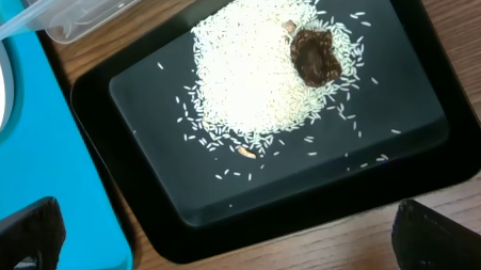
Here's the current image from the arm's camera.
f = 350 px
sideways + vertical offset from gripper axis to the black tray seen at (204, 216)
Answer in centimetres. 2.2 centimetres to the left and 17.6 centimetres down
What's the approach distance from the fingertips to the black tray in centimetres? 18.0 centimetres
